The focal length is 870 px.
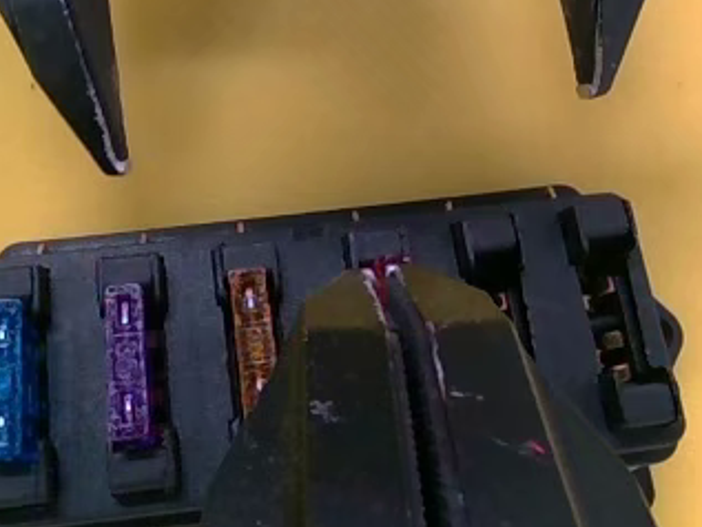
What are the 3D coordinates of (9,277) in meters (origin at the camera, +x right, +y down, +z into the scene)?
(-0.045, 0.002, 0.112)

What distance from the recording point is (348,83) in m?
0.15

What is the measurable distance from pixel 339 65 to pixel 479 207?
0.140ft

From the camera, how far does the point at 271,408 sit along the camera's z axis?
71 millimetres

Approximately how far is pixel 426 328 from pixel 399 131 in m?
0.07

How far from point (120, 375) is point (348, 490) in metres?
0.05

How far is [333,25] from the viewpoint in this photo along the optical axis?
152mm

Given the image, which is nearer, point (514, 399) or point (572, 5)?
point (514, 399)

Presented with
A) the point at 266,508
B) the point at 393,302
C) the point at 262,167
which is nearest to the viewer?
the point at 266,508

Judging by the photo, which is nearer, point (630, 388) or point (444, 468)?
point (444, 468)

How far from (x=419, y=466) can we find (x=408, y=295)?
2.9cm

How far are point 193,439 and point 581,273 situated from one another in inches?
2.22

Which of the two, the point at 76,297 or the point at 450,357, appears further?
the point at 76,297

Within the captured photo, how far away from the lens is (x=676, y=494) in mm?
134

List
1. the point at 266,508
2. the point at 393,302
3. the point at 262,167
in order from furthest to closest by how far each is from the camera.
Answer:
the point at 262,167, the point at 393,302, the point at 266,508

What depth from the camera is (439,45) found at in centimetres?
15.2

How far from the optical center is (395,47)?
0.497 ft

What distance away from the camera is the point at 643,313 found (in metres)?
0.12

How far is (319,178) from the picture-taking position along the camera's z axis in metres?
0.14

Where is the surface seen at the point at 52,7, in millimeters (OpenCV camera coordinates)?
(-41, -35, 114)

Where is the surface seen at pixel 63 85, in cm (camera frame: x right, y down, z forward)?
(-4.1, -2.5, 11.9)

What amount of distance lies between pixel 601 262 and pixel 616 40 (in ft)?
0.11

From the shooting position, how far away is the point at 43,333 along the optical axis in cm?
11.2
